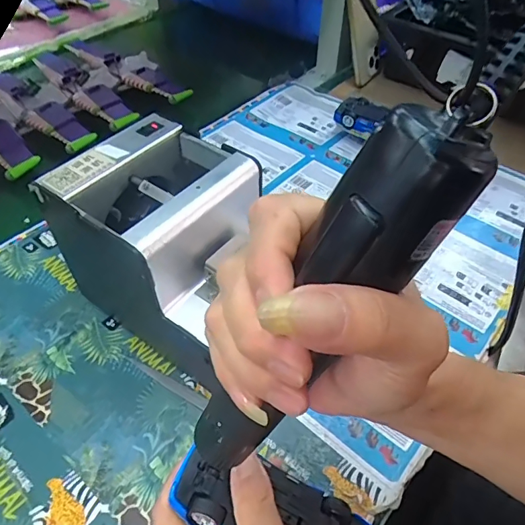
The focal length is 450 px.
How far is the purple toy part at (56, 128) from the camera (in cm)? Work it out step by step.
Endpoints: (35, 108), (88, 145)
True size ~ 8.9 cm
Size in the image = sqrt((88 - 35)**2 + (145 - 108)**2) = 65 px
Distance = focal length * true size / size in the image = 450 * 8.9 / 65 = 61.6 cm
